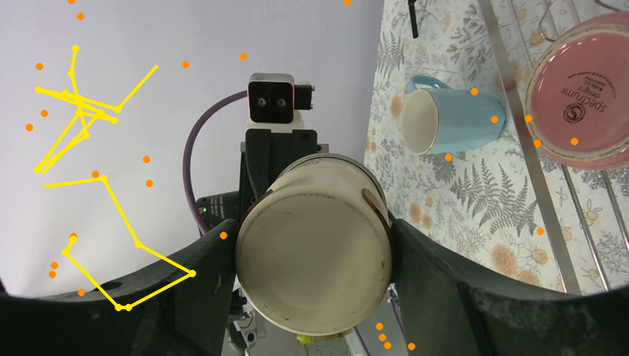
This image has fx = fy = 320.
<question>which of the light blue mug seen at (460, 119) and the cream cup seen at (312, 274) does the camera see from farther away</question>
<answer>light blue mug</answer>
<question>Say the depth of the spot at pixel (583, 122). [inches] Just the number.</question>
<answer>7.3</answer>
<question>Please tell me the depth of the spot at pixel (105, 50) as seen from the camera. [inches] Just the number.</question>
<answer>24.7</answer>
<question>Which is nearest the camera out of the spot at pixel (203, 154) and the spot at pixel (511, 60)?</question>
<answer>spot at pixel (511, 60)</answer>
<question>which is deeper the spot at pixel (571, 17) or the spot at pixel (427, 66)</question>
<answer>spot at pixel (427, 66)</answer>
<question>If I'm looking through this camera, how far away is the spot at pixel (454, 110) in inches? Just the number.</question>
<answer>14.6</answer>
